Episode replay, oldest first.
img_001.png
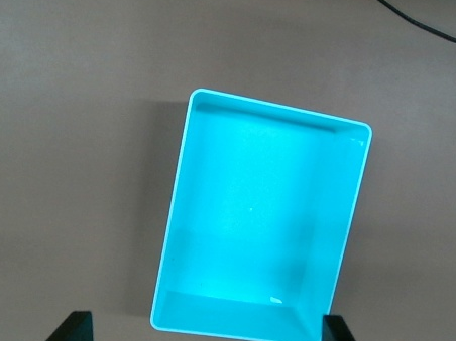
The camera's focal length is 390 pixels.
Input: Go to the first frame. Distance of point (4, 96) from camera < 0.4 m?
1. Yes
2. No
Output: 2. No
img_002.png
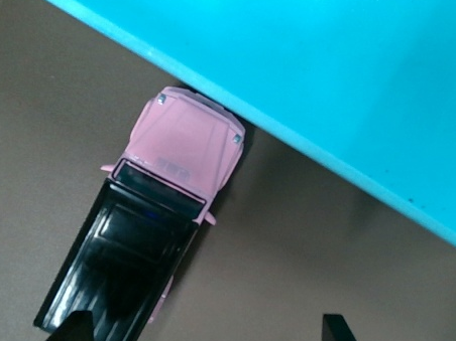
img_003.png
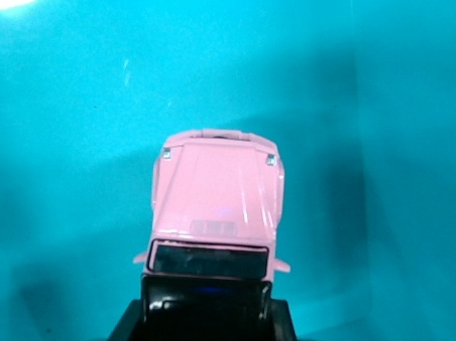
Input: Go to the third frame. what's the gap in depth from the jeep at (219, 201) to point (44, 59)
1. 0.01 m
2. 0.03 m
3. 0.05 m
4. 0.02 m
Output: 3. 0.05 m
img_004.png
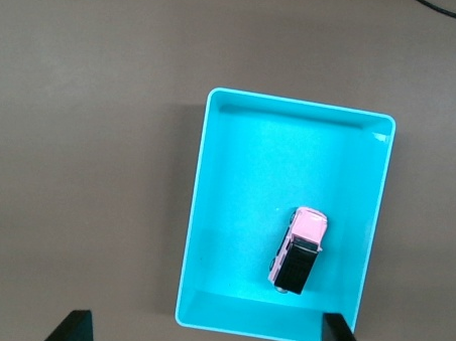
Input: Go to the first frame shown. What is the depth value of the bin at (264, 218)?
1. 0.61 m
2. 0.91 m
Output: 1. 0.61 m
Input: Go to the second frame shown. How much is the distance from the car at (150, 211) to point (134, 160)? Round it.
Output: 0.02 m.
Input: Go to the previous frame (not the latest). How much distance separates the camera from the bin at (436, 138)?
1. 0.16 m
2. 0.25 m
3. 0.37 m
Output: 1. 0.16 m
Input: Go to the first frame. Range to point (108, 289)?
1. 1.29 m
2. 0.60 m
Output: 2. 0.60 m
